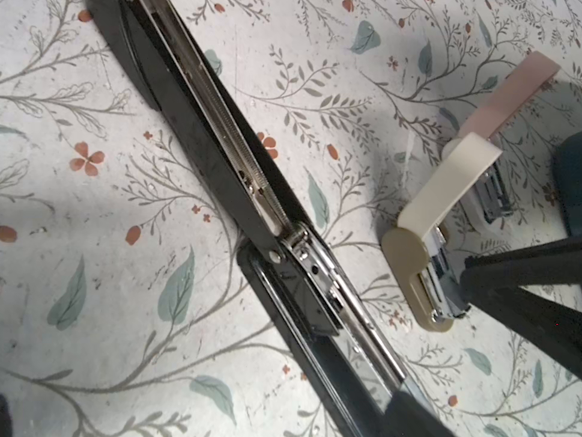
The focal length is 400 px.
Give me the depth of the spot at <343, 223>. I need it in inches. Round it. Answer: The spot at <343, 223> sits 10 in from the camera.
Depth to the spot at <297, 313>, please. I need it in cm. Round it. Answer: Measured from the camera, the spot at <297, 313> is 20 cm away.
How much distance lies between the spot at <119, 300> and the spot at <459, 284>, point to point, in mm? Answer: Taking depth into account, the spot at <119, 300> and the spot at <459, 284> are 196 mm apart.
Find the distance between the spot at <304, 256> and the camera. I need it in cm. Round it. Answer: Seen from the camera, the spot at <304, 256> lies at a depth of 19 cm.
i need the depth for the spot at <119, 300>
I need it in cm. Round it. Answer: The spot at <119, 300> has a depth from the camera of 16 cm.
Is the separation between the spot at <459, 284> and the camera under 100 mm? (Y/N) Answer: N
